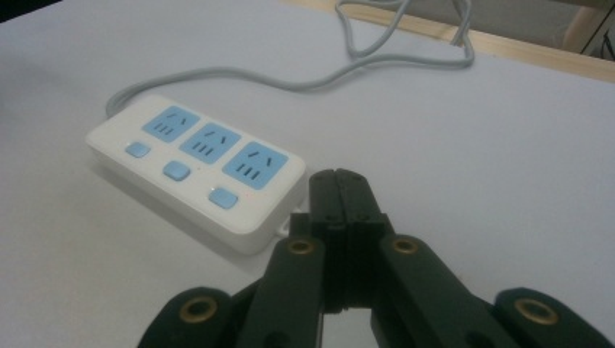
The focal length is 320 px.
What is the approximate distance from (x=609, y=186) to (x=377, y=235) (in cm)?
26.7

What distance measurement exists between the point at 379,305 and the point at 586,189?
0.255 meters

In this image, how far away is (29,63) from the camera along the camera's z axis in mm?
366

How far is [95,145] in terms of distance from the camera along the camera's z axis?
0.770 feet

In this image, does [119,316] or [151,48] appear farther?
[151,48]

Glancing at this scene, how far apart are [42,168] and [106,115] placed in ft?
0.233

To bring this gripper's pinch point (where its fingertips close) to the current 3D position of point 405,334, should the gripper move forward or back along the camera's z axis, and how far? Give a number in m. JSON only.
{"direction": "back", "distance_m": 0.053}

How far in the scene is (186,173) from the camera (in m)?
0.211

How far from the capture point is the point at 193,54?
1.214 feet

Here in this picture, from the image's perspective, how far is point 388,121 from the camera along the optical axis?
0.949 ft

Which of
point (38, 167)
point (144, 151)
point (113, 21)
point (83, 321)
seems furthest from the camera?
point (113, 21)

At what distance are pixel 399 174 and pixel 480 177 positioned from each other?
0.063m

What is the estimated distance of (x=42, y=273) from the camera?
201 millimetres

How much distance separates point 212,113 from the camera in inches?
11.80

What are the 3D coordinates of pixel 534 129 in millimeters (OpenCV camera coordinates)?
(204, -40, 281)

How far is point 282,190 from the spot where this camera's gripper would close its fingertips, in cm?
9.3

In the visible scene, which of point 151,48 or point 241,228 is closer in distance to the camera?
point 241,228

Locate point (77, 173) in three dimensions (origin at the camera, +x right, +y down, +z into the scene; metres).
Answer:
(-0.187, 0.000, 0.255)

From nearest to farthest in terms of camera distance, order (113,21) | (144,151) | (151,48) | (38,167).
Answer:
(144,151), (38,167), (151,48), (113,21)

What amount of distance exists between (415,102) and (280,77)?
0.463ft

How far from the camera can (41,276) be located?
0.199 m

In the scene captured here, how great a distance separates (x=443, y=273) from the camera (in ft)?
0.202

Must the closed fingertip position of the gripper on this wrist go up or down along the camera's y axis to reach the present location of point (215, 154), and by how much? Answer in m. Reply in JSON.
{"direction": "up", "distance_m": 0.020}

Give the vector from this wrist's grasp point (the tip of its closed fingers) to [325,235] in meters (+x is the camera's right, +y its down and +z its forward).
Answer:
(-0.004, 0.009, -0.034)

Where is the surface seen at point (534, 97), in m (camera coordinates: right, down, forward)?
(0.225, -0.075, 0.310)

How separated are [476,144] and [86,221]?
313 mm

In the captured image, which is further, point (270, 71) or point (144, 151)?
point (270, 71)
